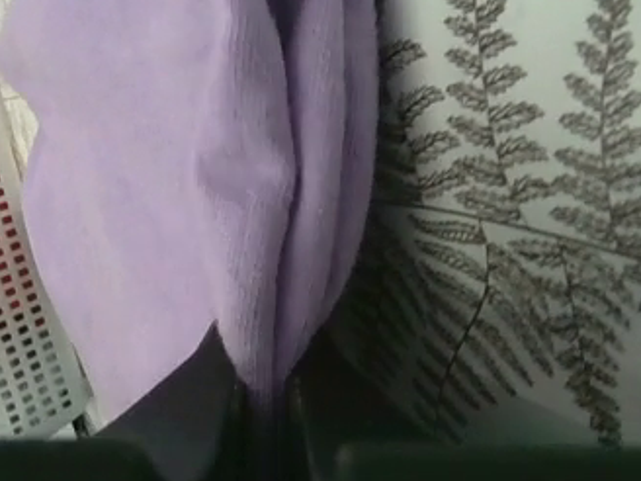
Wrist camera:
- I want to know how far the spot at pixel <585, 442> is from the camera. Report lengths in millimetres. Just the number.
= 96
- Please give distance of the spot at pixel <200, 22> from the spot at pixel <585, 442>. Report lengths in millimetres. Just the number.
= 77
- Along the viewing direction, how far away is the spot at pixel <458, 417>, in millimetres? Just the number.
= 120
- Which one's nearer, the spot at pixel <512, 75> or the spot at pixel <200, 22>?
= spot at pixel <512, 75>
- Compute the norm of the vector from the spot at pixel <458, 417> to the spot at pixel <290, 202>. Report lengths in millimetres. Just the number.
= 45
- distance the spot at pixel <421, 71> and the spot at pixel <284, 261>
Report lengths in millimetres. Just the number.
= 31
- From the camera, how far is the spot at pixel <290, 202>, in millimetres? Just the number.
= 101
- Is the spot at pixel <421, 71> at less than 200 mm from the camera?
= Yep
